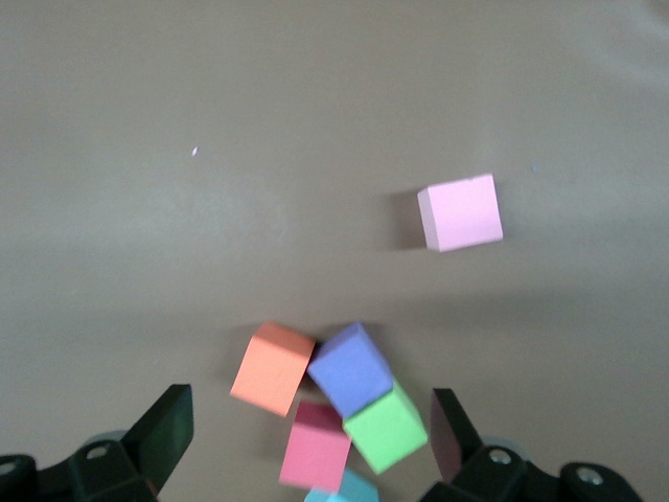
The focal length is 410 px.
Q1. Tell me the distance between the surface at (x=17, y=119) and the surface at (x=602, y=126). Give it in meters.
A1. 0.629 m

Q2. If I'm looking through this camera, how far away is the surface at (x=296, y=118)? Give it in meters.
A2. 0.431 m

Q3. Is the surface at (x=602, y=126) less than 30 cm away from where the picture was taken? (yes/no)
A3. no

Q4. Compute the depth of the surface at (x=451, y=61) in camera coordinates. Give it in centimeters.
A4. 42.3 cm

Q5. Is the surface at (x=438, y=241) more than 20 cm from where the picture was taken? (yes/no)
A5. yes

